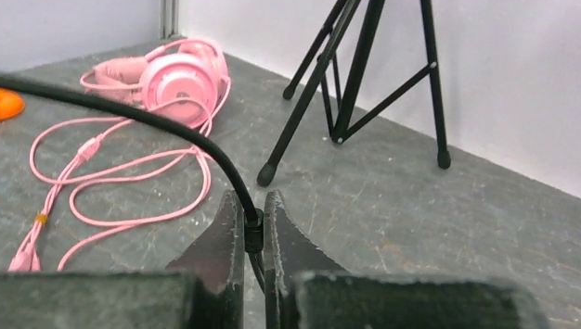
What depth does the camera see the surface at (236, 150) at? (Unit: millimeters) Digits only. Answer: 534
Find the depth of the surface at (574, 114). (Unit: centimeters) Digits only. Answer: 58.1
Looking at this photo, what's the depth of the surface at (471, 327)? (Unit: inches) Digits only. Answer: 1.3
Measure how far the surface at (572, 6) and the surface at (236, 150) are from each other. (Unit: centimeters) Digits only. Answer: 47.6
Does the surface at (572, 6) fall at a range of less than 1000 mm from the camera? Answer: yep
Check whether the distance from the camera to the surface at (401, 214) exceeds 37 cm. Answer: yep
